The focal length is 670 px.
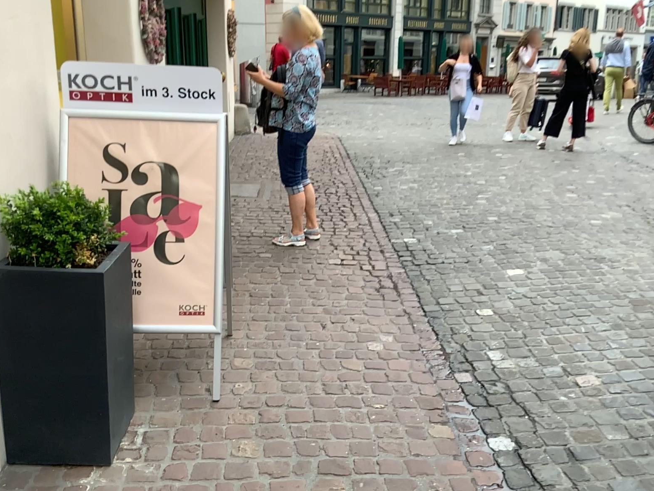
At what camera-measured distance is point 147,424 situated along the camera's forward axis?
2542 mm

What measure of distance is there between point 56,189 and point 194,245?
596 millimetres

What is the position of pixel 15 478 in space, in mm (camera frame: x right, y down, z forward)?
(-1023, 765, 2202)

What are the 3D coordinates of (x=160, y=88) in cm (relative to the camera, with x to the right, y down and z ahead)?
(-67, -63, 269)

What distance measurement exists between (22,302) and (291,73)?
9.50 ft

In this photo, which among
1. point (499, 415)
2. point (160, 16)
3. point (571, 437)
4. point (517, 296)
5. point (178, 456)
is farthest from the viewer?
point (160, 16)

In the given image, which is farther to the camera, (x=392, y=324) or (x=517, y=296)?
(x=517, y=296)

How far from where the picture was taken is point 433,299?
13.0ft

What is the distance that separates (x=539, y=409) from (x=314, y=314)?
136cm

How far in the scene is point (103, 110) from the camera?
269 cm

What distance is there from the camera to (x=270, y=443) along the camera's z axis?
8.07 feet

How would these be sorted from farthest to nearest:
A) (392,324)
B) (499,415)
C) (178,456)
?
(392,324) → (499,415) → (178,456)

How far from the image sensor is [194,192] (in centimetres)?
272

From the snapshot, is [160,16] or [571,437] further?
[160,16]

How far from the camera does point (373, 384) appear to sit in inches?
116

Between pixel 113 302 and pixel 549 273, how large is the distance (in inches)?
118

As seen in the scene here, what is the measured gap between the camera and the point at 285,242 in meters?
4.94

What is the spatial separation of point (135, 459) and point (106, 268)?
0.69 metres

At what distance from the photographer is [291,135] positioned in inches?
186

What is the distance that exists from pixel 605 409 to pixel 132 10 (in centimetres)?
351

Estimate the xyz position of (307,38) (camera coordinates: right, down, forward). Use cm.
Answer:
(-13, -141, 456)

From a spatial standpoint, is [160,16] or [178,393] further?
[160,16]

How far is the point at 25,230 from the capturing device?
2.13m
